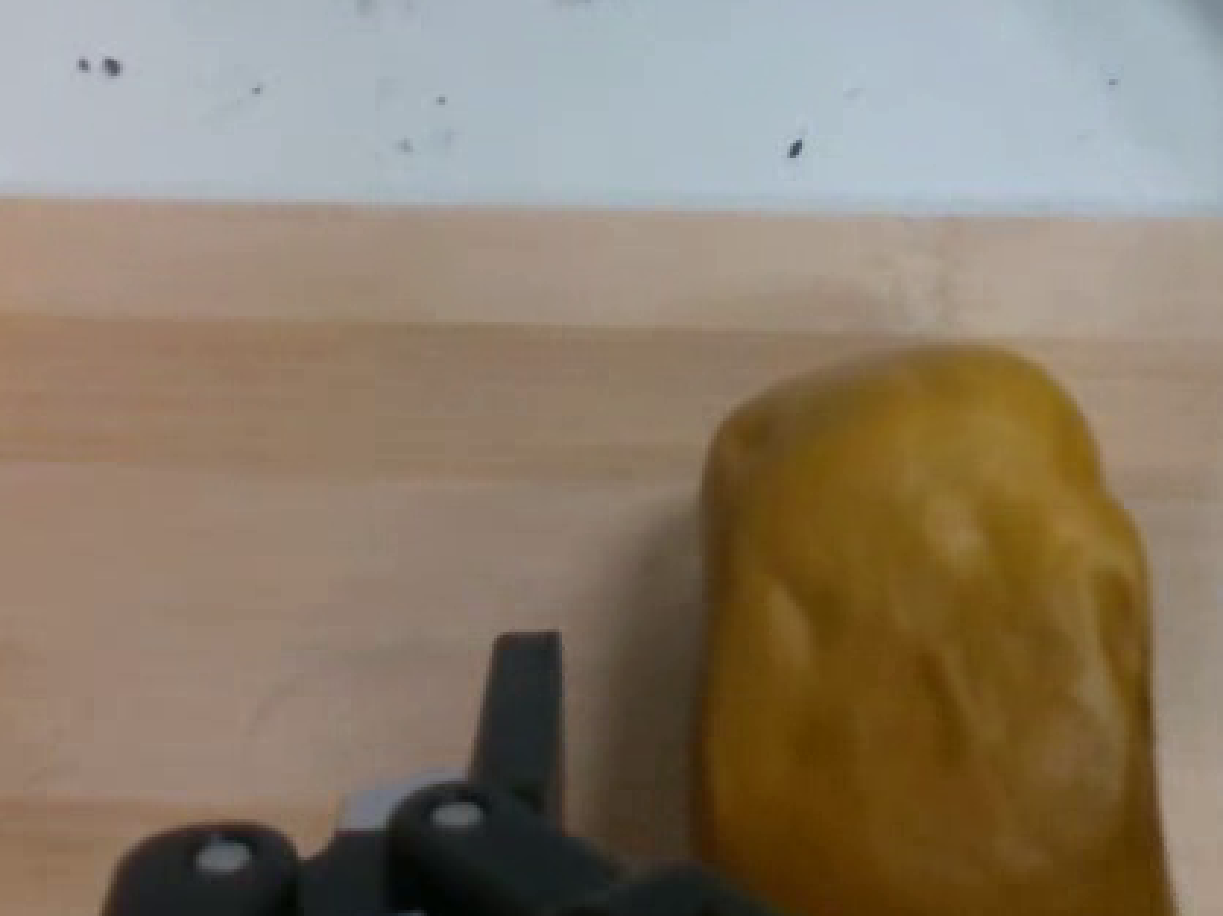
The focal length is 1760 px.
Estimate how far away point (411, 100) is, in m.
0.302
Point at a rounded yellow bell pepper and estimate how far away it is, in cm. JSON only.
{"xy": [926, 756], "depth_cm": 20.1}
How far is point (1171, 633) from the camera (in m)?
0.257
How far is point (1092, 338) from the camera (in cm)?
27.5
